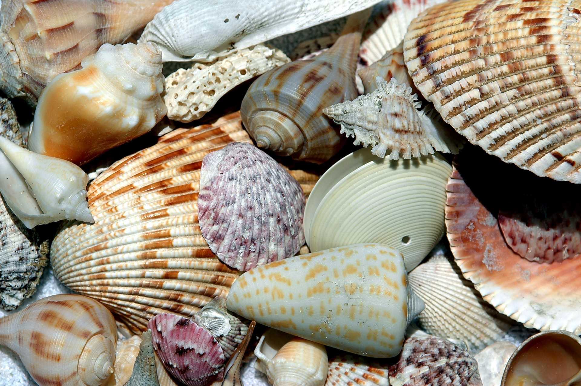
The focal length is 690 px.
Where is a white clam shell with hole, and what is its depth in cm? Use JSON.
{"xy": [379, 204], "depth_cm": 20.1}
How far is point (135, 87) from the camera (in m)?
0.195
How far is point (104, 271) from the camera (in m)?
0.198
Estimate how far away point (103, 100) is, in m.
0.192
